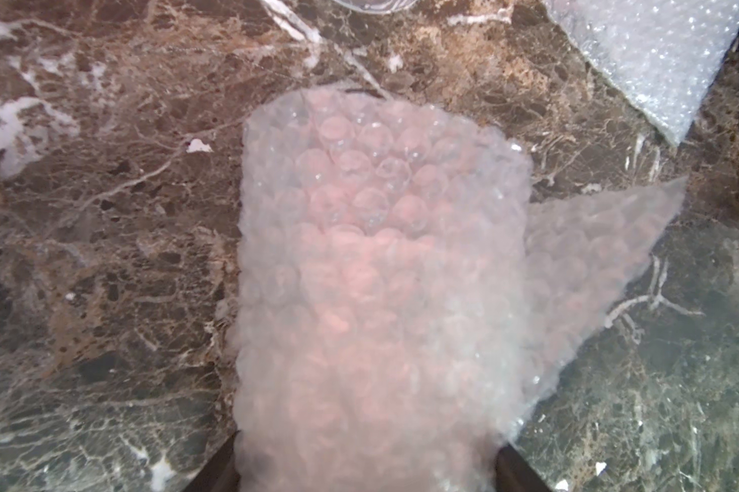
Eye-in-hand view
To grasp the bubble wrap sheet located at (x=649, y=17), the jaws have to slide right.
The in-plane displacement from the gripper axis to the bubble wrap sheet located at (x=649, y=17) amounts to 180 mm to the right and 117 mm up.
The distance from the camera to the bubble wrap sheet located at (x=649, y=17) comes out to 213 mm.
